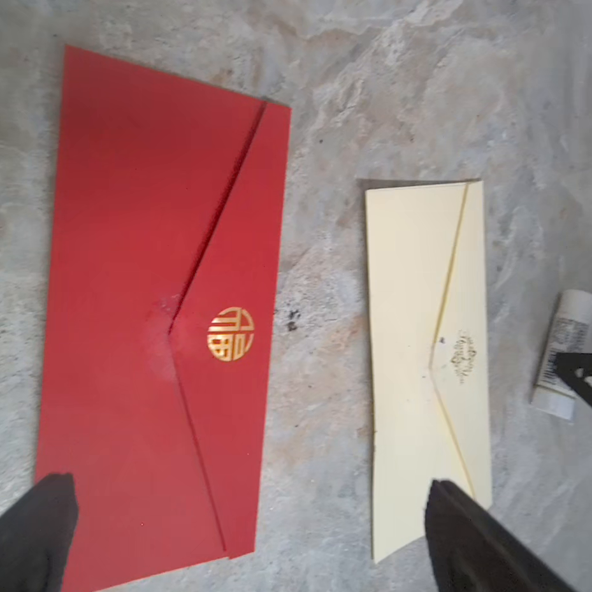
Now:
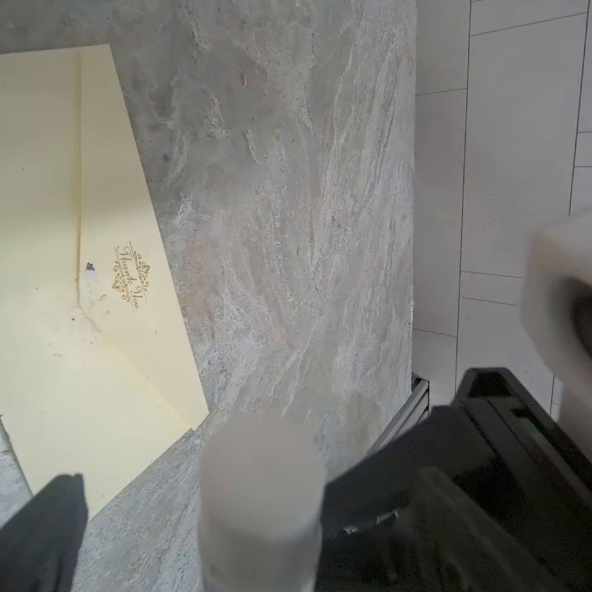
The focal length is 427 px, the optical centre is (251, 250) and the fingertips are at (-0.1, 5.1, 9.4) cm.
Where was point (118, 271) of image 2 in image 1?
[457, 349]
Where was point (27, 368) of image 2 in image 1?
[392, 403]
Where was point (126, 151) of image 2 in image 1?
[478, 258]
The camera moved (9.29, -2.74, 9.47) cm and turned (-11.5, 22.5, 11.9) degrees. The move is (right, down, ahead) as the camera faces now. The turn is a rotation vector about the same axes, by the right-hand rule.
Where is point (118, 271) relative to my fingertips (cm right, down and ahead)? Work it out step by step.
Same point in image 1: (457, 349)
Lens distortion: small
Without the rotation = (457, 349) rotated by (11.5, -22.5, -11.9) degrees = (279, 233)
Parallax in x = 279 - 118 = 161 px
Pixels from centre = 279 - 251 = 28 px
Depth = (focal length · move right - pixels from centre · move ahead) / parallax = (427 · 9.29 - 28 · 9.47) / 161 = (3966.83 - 265.16) / 161 = 3701.67 / 161 = 23.0 cm
Right of the camera = (x - centre x) · depth / focal length = (118 - 251) · 23.0 / 427 = -7.2 cm
Down from the camera = (y - centre y) · depth / focal length = (271 - 250) · 23.0 / 427 = 1.1 cm
Offset = (right, down, depth) - fingertips = (-7.2, 1.1, 23.0) - (-0.1, 5.1, 9.4) = (-7.1, -4.0, 13.6) cm
Between the fingers? no
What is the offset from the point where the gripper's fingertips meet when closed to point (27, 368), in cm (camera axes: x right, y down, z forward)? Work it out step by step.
Same point in image 1: (392, 403)
Lens distortion: small
Without the rotation = (392, 403) rotated by (11.5, -22.5, -11.9) degrees = (235, 293)
Parallax in x = 235 - 27 = 208 px
Pixels from centre = 235 - 251 = -16 px
Depth = (focal length · move right - pixels from centre · move ahead) / parallax = (427 · 9.29 - (-16) · 9.47) / 208 = (3966.83 - (-151.52)) / 208 = 4118.35 / 208 = 19.8 cm
Right of the camera ≈ -10.4 cm
Down from the camera ≈ 5.1 cm
Offset = (right, down, depth) - fingertips = (-10.4, 5.1, 19.8) - (-0.1, 5.1, 9.4) = (-10.3, 0.0, 10.4) cm
Between the fingers? no
